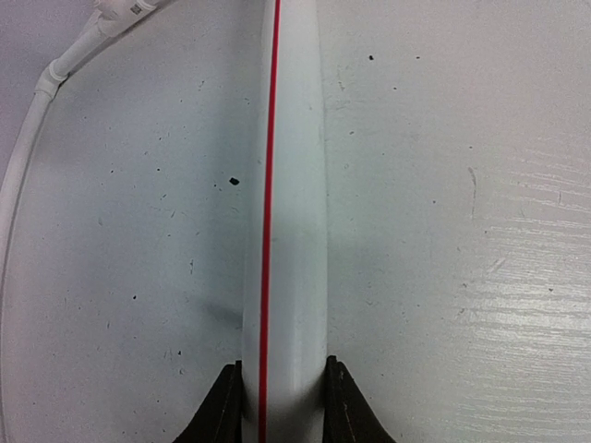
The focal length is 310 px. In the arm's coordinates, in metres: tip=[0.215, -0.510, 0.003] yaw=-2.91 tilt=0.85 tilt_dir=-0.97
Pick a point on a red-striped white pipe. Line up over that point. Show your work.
Red-striped white pipe: pixel (283, 343)
Going straight down, the gripper lands at: (288, 374)
Gap right in the picture ~ 0.005 m
Gap up in the picture ~ 0.011 m
Picture right, in the arm's axes = (cos(yaw), sin(yaw)) = (cos(-2.91), sin(-2.91)) = (-0.973, -0.230)
Picture up, in the arm's axes = (-sin(yaw), cos(yaw)) = (0.230, -0.973)
Move = gap right * picture right + gap up * picture up = 0.005 * (-0.973, -0.230) + 0.011 * (0.230, -0.973) = (-0.002, -0.012) m
New position = tip + move = (0.215, -0.510) + (-0.002, -0.012) = (0.213, -0.522) m
Length of the move = sqrt((-0.002)**2 + (-0.012)**2) = 0.012 m
Lined up already (within 0.02 m)? 0.012 < 0.02, so yes
